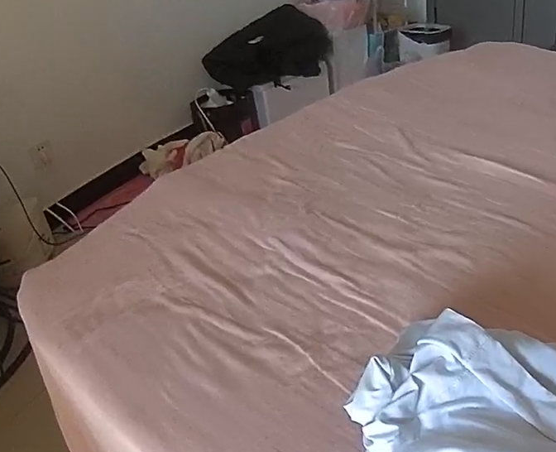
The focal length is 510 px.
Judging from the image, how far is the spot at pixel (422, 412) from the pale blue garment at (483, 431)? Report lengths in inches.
About 1.8in
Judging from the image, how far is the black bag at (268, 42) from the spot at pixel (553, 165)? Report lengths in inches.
About 60.7in
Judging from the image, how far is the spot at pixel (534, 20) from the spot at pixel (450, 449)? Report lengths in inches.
About 102.2in
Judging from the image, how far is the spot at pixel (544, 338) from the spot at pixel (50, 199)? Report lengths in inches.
About 68.4in
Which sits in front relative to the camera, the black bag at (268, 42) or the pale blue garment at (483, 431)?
The pale blue garment
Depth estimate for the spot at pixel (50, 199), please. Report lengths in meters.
About 1.749m
